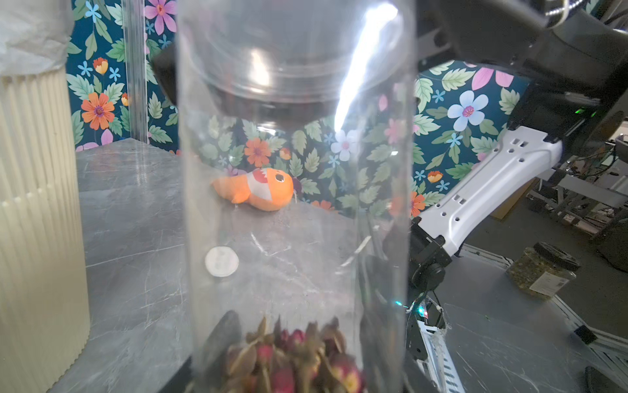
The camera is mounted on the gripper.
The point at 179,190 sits 52.9cm from the camera.
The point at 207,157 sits 7.7cm from the camera.
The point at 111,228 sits 38.1cm from the camera.
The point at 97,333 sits 25.3cm from the camera.
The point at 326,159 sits 6.8cm from the camera.
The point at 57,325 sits 19.4cm from the camera.
